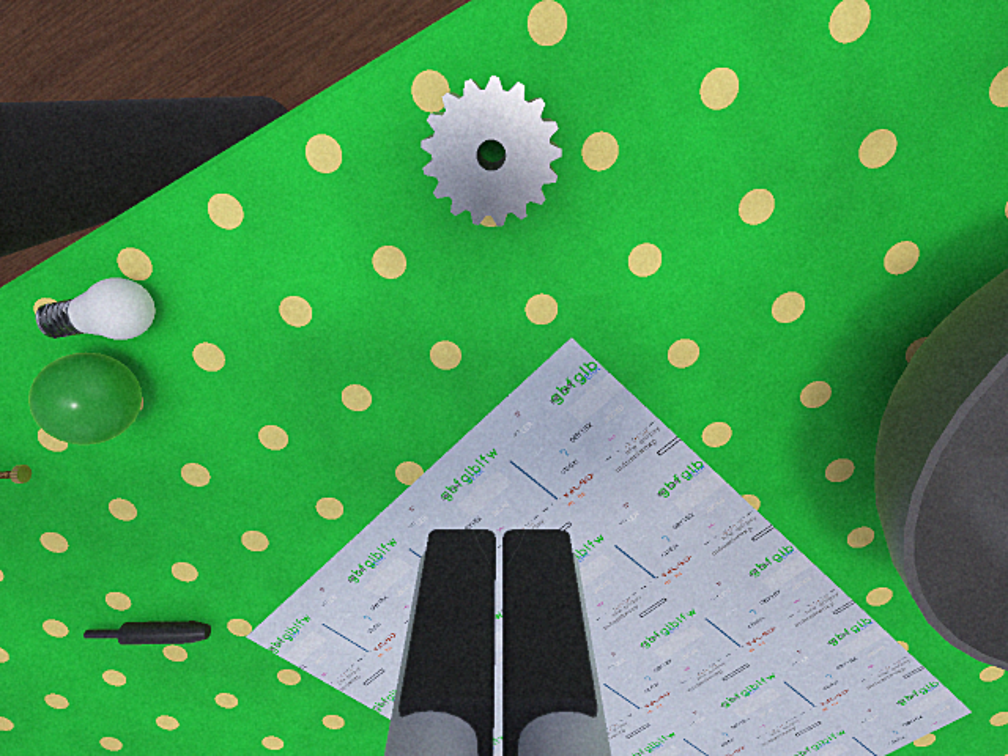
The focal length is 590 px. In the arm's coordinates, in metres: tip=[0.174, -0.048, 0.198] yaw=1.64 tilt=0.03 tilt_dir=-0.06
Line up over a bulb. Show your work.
Bulb: pixel (100, 312)
Going straight down, the gripper lands at: (501, 312)
Offset right in the image: about -0.127 m
Offset up in the image: about 0.007 m
Image right, in the arm's axes = (cos(yaw), sin(yaw)) = (cos(1.64), sin(1.64)) = (-0.069, 0.998)
Image up, in the arm's axes = (-sin(yaw), cos(yaw)) = (-0.998, -0.069)
Move = offset right * image right + offset up * image up = -0.127 * (-0.069, 0.998) + 0.007 * (-0.998, -0.069) = (0.002, -0.127) m
New position = tip + move = (0.174, -0.048) + (0.002, -0.127) = (0.176, -0.175) m
Length of the move = sqrt(0.002^2 + (-0.127)^2) = 0.127 m
Lined up already (within 0.02 m)? 0.127 >= 0.02, so no
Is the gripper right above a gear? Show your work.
Gear: pixel (490, 123)
Going straight down, the gripper lands at: (501, 312)
Offset right in the image: about -0.004 m
Offset up in the image: about 0.062 m
Image right, in the arm's axes = (cos(yaw), sin(yaw)) = (cos(1.64), sin(1.64)) = (-0.069, 0.998)
Image up, in the arm's axes = (-sin(yaw), cos(yaw)) = (-0.998, -0.069)
Move = offset right * image right + offset up * image up = -0.004 * (-0.069, 0.998) + 0.062 * (-0.998, -0.069) = (-0.062, -0.008) m
New position = tip + move = (0.174, -0.048) + (-0.062, -0.008) = (0.112, -0.056) m
Length of the move = sqrt((-0.062)^2 + (-0.008)^2) = 0.063 m
Lined up (within 0.02 m)? 0.063 >= 0.02, so no
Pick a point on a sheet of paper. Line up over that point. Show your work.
Sheet of paper: pixel (655, 580)
Going straight down, the gripper lands at: (501, 312)
Offset right in the image: about 0.069 m
Offset up in the image: about -0.124 m
Image right, in the arm's axes = (cos(yaw), sin(yaw)) = (cos(1.64), sin(1.64)) = (-0.069, 0.998)
Image up, in the arm's axes = (-sin(yaw), cos(yaw)) = (-0.998, -0.069)
Move = offset right * image right + offset up * image up = 0.069 * (-0.069, 0.998) + (-0.124) * (-0.998, -0.069) = (0.119, 0.077) m
New position = tip + move = (0.174, -0.048) + (0.119, 0.077) = (0.293, 0.029) m
Length of the move = sqrt(0.119^2 + 0.077^2) = 0.142 m
Lined up already (within 0.02 m)? 0.142 >= 0.02, so no
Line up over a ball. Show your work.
Ball: pixel (85, 399)
Going straight down, the gripper lands at: (501, 312)
Offset right in the image: about -0.135 m
Offset up in the image: about -0.020 m
Image right, in the arm's axes = (cos(yaw), sin(yaw)) = (cos(1.64), sin(1.64)) = (-0.069, 0.998)
Image up, in the arm's axes = (-sin(yaw), cos(yaw)) = (-0.998, -0.069)
Move = offset right * image right + offset up * image up = -0.135 * (-0.069, 0.998) + (-0.020) * (-0.998, -0.069) = (0.029, -0.133) m
New position = tip + move = (0.174, -0.048) + (0.029, -0.133) = (0.203, -0.181) m
Length of the move = sqrt(0.029^2 + (-0.133)^2) = 0.136 m
Lined up already (within 0.02 m)? 0.136 >= 0.02, so no
